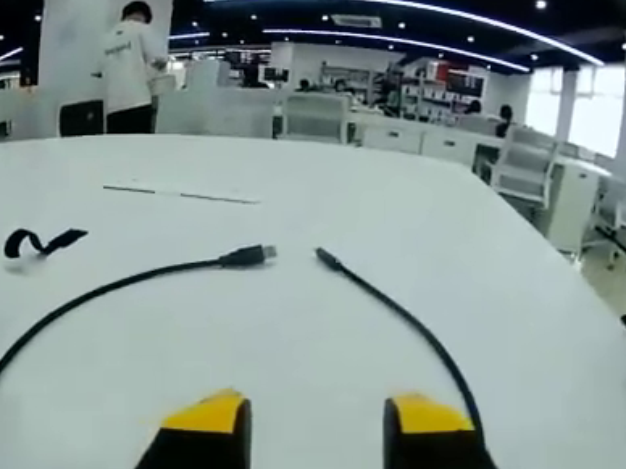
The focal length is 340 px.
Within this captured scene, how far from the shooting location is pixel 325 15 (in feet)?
15.82

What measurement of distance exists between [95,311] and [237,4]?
602.2 cm

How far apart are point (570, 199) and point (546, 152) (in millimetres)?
515

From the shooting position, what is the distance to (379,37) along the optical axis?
4.95 meters

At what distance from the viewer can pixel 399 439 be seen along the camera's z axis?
0.252 ft

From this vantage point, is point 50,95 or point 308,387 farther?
point 50,95

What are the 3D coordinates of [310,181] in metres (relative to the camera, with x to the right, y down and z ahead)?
(-0.004, -0.091, 0.576)

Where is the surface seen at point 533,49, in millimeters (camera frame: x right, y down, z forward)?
(3981, -3355, 4496)

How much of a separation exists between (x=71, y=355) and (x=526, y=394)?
0.30 meters

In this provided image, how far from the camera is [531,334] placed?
226mm

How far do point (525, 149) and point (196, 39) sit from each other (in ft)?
19.09

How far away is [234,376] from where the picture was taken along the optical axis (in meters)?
0.18

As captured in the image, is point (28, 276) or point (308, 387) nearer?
point (308, 387)

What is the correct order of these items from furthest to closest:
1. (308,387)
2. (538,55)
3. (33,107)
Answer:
(538,55), (33,107), (308,387)

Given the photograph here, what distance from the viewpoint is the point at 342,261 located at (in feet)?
1.06

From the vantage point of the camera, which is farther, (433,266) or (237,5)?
(237,5)

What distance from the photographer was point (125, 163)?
0.64 m

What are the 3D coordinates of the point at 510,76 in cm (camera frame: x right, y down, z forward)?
(357.2, -285.8, 489.2)

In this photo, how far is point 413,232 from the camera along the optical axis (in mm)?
402

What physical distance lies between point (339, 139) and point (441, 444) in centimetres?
215.5

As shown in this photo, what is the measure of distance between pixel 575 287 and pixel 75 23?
11.120 feet

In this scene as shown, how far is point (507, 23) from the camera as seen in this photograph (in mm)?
3657

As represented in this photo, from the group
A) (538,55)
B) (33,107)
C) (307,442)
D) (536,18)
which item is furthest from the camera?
(538,55)
